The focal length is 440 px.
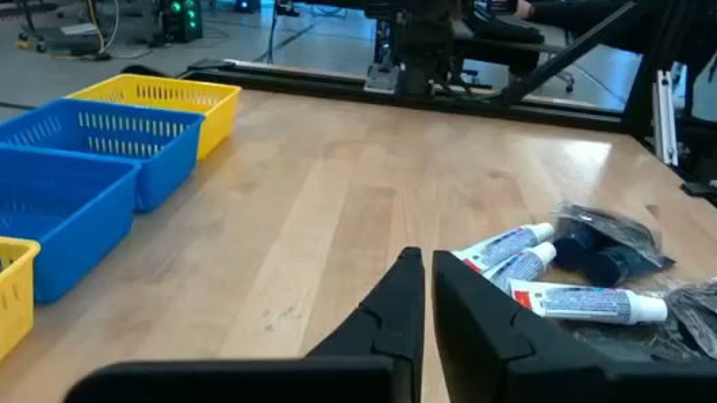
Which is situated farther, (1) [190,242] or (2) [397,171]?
(2) [397,171]

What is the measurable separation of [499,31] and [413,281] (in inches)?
40.98

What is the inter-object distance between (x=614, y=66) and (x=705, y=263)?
3997 millimetres

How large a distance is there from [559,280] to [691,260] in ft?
0.484

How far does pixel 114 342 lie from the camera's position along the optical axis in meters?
0.271

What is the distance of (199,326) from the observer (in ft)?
0.939

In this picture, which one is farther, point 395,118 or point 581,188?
point 395,118

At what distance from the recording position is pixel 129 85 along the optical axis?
0.554m

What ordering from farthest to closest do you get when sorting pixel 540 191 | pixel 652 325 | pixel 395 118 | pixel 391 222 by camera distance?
pixel 395 118 > pixel 540 191 > pixel 391 222 > pixel 652 325

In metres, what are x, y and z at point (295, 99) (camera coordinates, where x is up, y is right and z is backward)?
(0.163, -0.099, -0.702)

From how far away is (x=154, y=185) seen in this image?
38.3 cm

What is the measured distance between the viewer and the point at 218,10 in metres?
5.509

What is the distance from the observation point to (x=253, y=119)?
2.005 feet

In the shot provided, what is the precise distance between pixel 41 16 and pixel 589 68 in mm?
5331

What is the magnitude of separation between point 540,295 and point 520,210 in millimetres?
157

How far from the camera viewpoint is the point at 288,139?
0.559 metres

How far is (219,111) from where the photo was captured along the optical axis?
496mm

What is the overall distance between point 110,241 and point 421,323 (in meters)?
0.332

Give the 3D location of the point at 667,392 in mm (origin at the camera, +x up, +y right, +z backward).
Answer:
(-16, 25, -34)

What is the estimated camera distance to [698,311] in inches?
11.64

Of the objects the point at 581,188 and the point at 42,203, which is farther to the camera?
the point at 581,188

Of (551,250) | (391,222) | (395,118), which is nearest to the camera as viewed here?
(551,250)

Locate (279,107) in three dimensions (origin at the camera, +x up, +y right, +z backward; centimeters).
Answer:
(14.2, -11.8, -66.4)
